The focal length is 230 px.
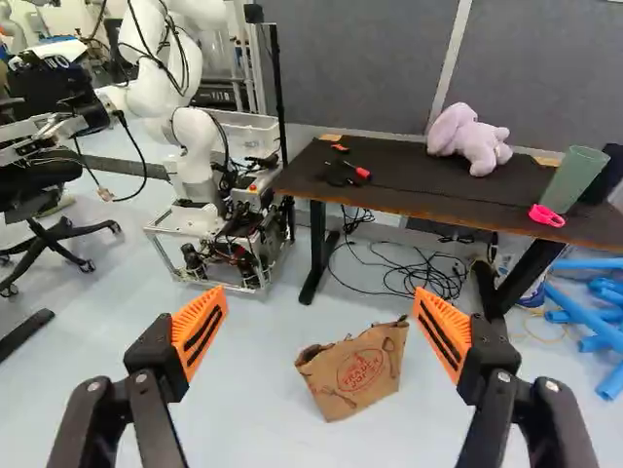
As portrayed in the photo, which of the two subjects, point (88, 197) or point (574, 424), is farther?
point (88, 197)

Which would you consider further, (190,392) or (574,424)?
(190,392)

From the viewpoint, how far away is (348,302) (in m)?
1.187

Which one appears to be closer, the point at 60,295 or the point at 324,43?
the point at 324,43

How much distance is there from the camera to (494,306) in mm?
1077

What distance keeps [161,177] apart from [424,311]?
274.3 cm

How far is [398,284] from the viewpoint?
1279 mm

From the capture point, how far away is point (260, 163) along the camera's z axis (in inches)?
43.72

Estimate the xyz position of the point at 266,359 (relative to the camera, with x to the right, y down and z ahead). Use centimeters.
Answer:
(-23.2, 48.4, 97.6)

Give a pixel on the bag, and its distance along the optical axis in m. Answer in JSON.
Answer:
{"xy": [355, 371], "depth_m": 0.768}

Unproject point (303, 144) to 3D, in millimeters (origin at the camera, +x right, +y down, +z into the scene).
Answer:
(-104, -574, 1340)

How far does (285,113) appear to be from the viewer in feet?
4.169

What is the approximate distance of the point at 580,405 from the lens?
0.838 meters

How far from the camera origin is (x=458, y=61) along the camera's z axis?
91.6 centimetres

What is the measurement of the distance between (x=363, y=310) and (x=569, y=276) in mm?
1222

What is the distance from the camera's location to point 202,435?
78.2 cm

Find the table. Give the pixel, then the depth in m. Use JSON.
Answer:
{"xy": [388, 197], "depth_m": 0.720}

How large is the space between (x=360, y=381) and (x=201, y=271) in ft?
3.021

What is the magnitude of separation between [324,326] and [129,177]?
2.432 meters
